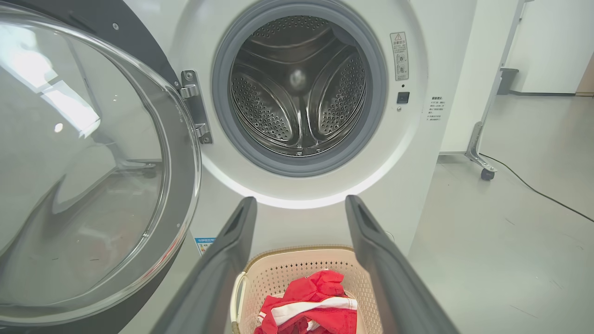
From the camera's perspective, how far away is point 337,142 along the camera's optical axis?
46.0 centimetres

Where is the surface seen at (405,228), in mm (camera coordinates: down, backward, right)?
(120, -552, 267)

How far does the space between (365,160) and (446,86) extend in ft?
0.623

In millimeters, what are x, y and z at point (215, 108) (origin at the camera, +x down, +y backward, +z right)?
(-132, -423, -152)

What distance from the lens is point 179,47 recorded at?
1.184ft

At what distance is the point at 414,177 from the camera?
0.481 m

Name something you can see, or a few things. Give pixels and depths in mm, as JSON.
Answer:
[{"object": "cream basket", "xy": [297, 266], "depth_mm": 518}, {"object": "white washing machine", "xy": [418, 153], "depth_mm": 455}]

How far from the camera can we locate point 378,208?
52.9 centimetres

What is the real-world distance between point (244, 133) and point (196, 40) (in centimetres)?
17.3

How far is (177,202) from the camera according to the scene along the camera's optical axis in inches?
12.84

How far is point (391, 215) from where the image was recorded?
53.4 centimetres

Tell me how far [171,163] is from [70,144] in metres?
0.113

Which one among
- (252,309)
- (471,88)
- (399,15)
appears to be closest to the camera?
(399,15)

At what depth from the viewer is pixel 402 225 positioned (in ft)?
1.797

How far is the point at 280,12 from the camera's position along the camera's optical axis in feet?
1.186

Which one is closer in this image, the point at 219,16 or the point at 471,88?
the point at 219,16

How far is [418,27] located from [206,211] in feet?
1.767

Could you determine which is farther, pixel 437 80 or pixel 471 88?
pixel 471 88
